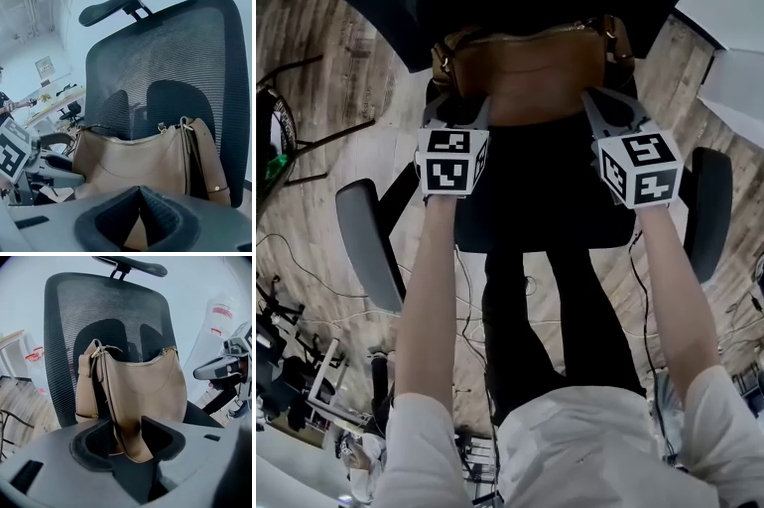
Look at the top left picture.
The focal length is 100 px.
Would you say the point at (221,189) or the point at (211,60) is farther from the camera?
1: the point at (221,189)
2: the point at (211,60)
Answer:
2
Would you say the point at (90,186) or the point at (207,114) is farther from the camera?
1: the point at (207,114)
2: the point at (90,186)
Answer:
2
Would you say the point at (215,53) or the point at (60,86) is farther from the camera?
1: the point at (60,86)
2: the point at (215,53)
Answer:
1
